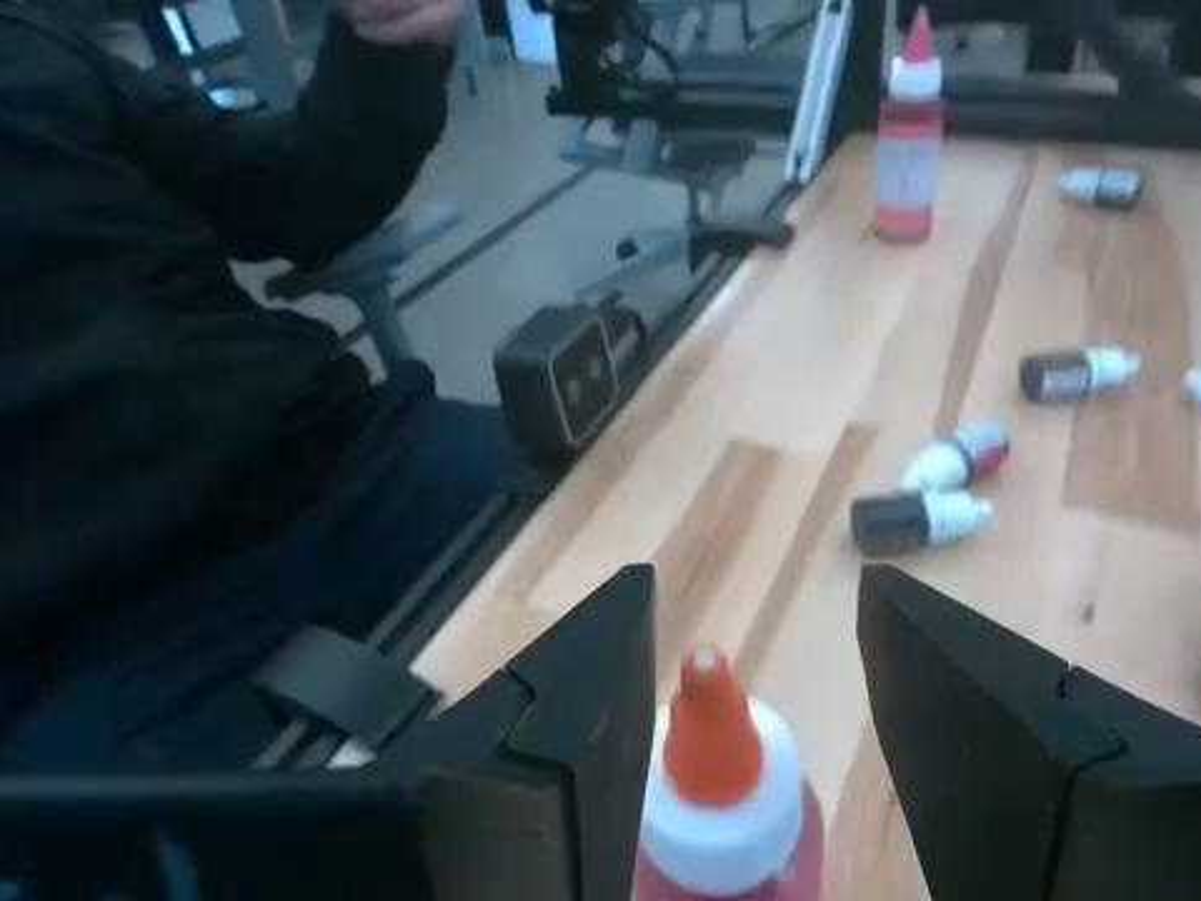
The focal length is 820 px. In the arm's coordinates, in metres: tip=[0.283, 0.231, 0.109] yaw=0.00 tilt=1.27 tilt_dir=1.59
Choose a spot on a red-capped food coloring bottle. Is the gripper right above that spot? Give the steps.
Red-capped food coloring bottle: at (909, 148)
Spot straight below the gripper: (756, 722)
Offset right in the image: about 0.112 m
Offset up in the image: about 0.384 m
Image right, in the arm's axes = (cos(yaw), sin(yaw)) = (cos(0.00), sin(0.00)) = (1.000, 0.000)
Image up, in the arm's axes = (-sin(yaw), cos(yaw)) = (0.000, 1.000)
Move = offset right * image right + offset up * image up = 0.112 * (1.000, 0.000) + 0.384 * (0.000, 1.000) = (0.112, 0.384) m
Goal = tip + move = (0.283, 0.231) + (0.112, 0.384) = (0.395, 0.615) m
Length of the move = sqrt(0.112^2 + 0.384^2) = 0.400 m
Lined up (within 0.02 m)? 0.400 >= 0.02, so no
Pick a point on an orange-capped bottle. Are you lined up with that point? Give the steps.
Orange-capped bottle: at (731, 829)
Spot straight below the gripper: (756, 722)
Offset right in the image: about -0.005 m
Offset up in the image: about -0.015 m
Image right, in the arm's axes = (cos(yaw), sin(yaw)) = (cos(0.00), sin(0.00)) = (1.000, 0.000)
Image up, in the arm's axes = (-sin(yaw), cos(yaw)) = (0.000, 1.000)
Move = offset right * image right + offset up * image up = -0.005 * (1.000, 0.000) + (-0.015) * (0.000, 1.000) = (-0.005, -0.015) m
Goal = tip + move = (0.283, 0.231) + (-0.005, -0.015) = (0.278, 0.216) m
Length of the move = sqrt((-0.005)^2 + (-0.015)^2) = 0.016 m
Lined up (within 0.02 m)? 0.016 < 0.02, so yes
